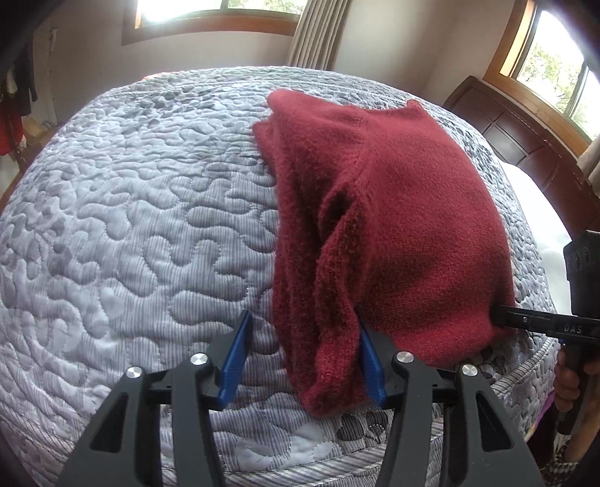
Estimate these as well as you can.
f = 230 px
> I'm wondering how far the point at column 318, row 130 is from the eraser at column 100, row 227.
I don't see the eraser anywhere in the frame.
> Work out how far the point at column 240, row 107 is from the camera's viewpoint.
The camera is separated from the point at column 240, row 107 by 0.259m.
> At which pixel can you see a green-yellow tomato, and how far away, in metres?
This photo doesn't show any green-yellow tomato.
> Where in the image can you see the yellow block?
The camera can't see the yellow block from here.
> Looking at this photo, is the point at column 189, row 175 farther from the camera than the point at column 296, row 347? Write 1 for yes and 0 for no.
1
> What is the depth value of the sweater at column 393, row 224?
From the viewpoint of this photo, the sweater at column 393, row 224 is 0.118m away.
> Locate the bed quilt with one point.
column 131, row 224
